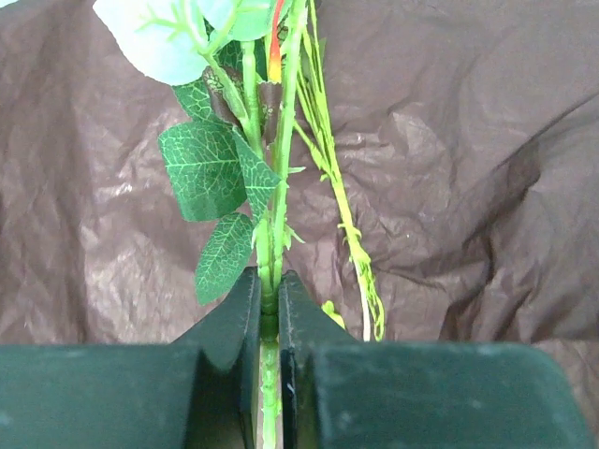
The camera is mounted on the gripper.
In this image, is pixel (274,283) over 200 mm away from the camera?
no

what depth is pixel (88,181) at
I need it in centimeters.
about 24.1 cm

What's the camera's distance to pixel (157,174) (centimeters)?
about 24.9 cm

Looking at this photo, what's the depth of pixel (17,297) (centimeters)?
about 20.9 cm

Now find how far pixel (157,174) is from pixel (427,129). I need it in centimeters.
about 17.2 cm

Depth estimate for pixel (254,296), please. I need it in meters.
about 0.111 m

